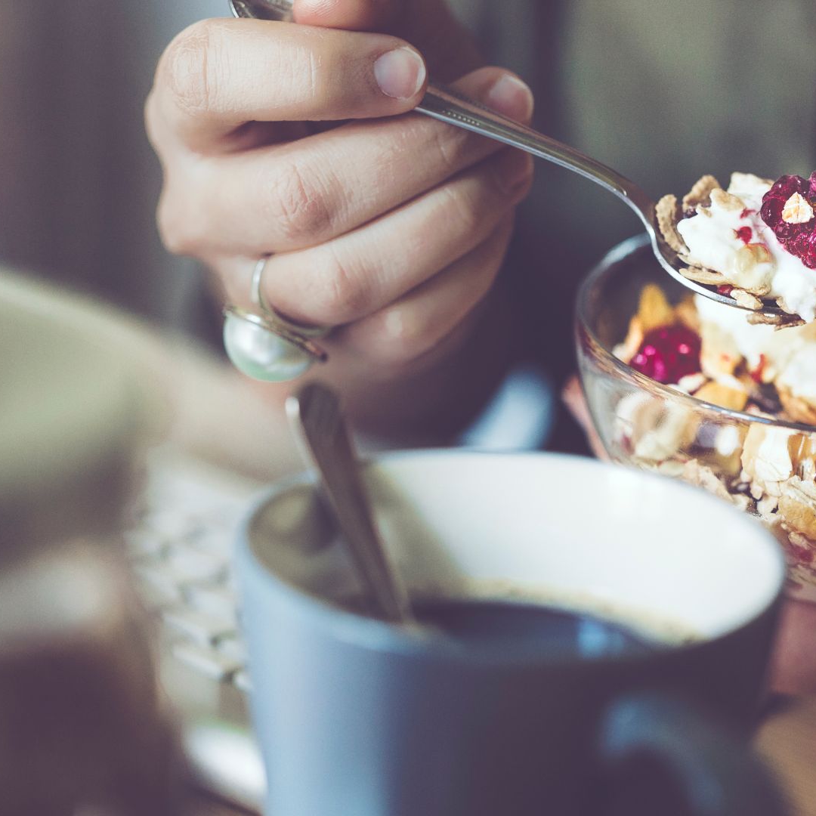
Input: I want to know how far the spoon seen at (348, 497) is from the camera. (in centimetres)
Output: 24.0 cm.
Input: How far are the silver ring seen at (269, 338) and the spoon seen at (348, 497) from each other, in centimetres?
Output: 12.1 cm.
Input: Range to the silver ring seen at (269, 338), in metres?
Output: 0.353 m.
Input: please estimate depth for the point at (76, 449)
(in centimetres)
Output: 21.3 cm.
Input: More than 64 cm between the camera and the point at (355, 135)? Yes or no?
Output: No.
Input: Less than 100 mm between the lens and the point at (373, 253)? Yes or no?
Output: No.
